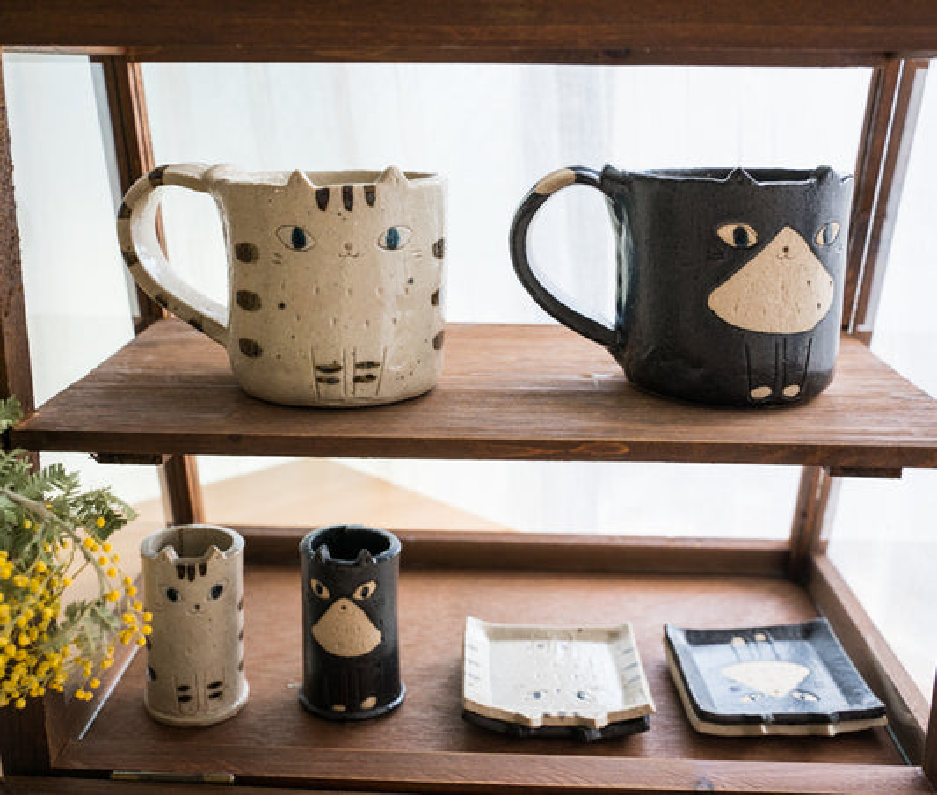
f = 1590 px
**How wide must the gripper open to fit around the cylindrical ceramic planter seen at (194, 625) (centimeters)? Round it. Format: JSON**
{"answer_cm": 4}

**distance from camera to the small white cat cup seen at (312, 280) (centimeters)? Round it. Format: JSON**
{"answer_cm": 56}

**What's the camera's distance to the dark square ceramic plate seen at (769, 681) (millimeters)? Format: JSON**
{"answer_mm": 673}

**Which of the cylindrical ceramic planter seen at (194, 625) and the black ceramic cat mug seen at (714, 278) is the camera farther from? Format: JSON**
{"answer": "cylindrical ceramic planter"}

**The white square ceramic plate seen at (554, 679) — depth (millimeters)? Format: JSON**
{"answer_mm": 672}

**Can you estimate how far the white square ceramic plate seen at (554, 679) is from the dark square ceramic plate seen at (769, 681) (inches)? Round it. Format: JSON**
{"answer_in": 4}

